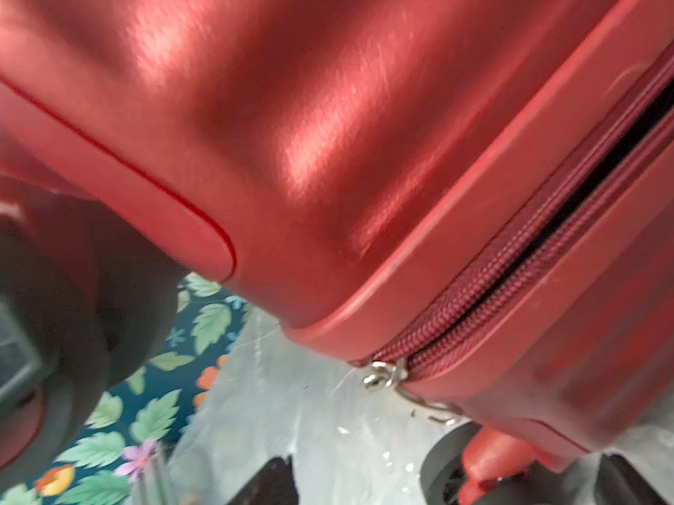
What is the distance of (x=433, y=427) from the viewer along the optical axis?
0.879 feet

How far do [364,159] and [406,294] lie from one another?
30mm

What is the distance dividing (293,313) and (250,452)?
411mm

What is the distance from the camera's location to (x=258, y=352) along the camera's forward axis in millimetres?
575

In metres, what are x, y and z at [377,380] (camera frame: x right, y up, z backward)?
(0.011, -0.031, -0.108)

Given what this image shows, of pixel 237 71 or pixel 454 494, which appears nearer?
pixel 237 71

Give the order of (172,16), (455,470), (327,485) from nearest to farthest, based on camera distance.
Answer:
(172,16) → (455,470) → (327,485)

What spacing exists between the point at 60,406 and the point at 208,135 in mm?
63

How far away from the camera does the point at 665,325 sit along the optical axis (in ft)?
0.372

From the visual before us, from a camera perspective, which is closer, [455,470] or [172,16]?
[172,16]

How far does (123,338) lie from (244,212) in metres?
0.066

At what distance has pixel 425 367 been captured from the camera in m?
0.099

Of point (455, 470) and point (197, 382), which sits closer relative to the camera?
point (455, 470)

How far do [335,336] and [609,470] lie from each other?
0.065m

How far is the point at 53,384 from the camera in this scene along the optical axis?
0.327ft

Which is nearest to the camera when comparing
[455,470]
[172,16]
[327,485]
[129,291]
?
[172,16]

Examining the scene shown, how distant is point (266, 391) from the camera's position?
0.499 meters

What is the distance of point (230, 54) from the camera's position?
7.7cm

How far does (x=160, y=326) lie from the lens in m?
0.134

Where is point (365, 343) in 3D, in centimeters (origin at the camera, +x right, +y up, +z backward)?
(0.8, -2.0, -9.8)

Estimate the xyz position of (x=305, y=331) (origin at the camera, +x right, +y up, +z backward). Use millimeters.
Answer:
(-6, -17, -102)

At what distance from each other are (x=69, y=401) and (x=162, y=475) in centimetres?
60.7

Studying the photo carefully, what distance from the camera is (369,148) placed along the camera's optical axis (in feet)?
0.266
